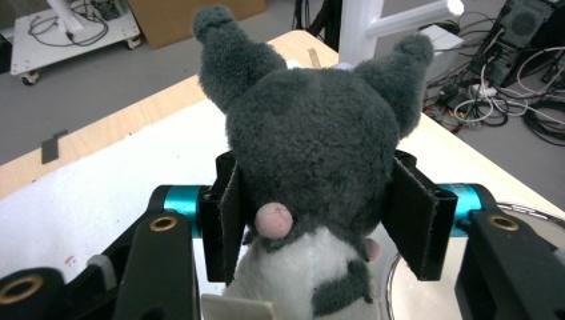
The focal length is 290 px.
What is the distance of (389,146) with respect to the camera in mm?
89

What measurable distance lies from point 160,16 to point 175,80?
0.420 m

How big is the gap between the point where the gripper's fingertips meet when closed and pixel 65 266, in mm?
296

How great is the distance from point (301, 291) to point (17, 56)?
7.131 feet

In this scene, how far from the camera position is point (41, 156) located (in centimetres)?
39.6

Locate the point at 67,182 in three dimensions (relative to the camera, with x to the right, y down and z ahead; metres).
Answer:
(-0.257, 0.026, 0.344)

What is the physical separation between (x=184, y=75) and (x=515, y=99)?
1.516 metres

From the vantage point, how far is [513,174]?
1037mm

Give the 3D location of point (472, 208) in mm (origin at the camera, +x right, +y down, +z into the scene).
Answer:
(52, 13, 79)

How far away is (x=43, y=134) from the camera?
1331 millimetres

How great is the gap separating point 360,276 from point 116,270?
0.206ft

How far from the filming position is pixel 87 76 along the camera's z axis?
1.563m

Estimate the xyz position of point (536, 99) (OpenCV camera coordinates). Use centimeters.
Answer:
(102.4, -24.7, 115.3)

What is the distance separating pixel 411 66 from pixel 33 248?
1.255ft

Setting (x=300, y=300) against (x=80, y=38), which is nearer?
(x=300, y=300)

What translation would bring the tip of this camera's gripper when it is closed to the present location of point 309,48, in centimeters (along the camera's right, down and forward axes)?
(3.8, -19.3, 36.4)

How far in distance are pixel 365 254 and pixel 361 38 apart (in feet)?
0.391

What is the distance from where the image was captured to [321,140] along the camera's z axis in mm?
82

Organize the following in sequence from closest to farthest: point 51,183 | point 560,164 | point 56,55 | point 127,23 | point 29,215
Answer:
point 29,215
point 51,183
point 560,164
point 56,55
point 127,23

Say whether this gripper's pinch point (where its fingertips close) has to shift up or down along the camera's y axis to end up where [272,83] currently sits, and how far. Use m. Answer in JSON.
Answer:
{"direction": "up", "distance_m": 0.032}

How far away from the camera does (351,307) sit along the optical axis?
7.6cm

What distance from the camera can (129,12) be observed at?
1.757m

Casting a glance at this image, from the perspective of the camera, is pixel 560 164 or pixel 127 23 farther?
pixel 127 23

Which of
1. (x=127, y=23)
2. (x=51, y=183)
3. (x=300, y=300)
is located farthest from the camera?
(x=127, y=23)

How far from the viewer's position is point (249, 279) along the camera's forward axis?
0.273ft

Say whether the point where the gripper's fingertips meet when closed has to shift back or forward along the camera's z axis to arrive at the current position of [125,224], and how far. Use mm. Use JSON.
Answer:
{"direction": "forward", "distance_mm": 191}
